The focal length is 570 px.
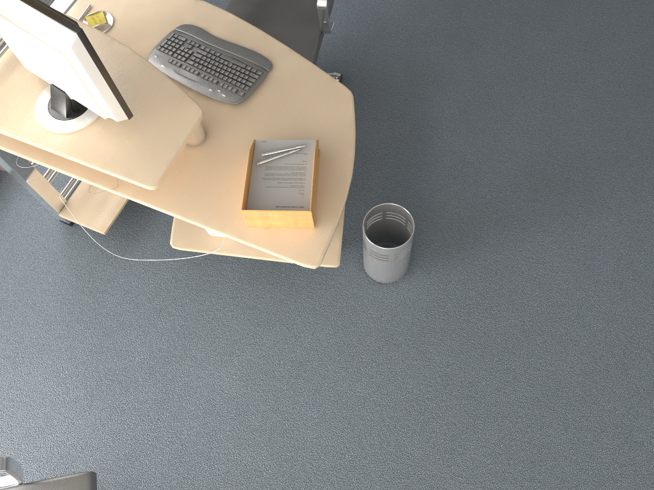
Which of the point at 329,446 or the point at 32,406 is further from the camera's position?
the point at 32,406

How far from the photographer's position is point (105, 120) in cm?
193

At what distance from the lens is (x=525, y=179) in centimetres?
274

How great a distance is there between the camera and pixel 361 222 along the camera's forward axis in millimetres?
2698

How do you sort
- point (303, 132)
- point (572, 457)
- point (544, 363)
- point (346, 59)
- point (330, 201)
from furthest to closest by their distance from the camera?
point (346, 59) > point (544, 363) > point (572, 457) > point (303, 132) > point (330, 201)

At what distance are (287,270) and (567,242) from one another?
1285 mm

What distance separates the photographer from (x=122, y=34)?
231cm

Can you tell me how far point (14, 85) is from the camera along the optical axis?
79.7 inches

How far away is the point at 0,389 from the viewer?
2.46 meters

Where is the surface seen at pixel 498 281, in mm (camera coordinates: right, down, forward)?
(765, 164, 2527)

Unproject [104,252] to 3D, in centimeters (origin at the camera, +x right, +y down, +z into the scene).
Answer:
(-107, 4, 272)

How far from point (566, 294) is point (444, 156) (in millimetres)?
875

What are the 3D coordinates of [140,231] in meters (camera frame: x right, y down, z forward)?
(-0.91, -0.06, 2.75)

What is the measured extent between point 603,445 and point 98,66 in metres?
2.25

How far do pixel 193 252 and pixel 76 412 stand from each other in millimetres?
848

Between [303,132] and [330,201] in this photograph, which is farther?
[303,132]

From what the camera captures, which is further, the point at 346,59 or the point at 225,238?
the point at 346,59

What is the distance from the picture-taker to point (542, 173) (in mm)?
2747

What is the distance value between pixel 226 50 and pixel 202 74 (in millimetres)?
146

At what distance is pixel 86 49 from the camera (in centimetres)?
158

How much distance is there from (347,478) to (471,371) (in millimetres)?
671

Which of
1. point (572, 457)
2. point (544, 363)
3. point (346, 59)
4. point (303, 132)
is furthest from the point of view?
point (346, 59)

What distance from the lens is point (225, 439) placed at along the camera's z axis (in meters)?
2.31
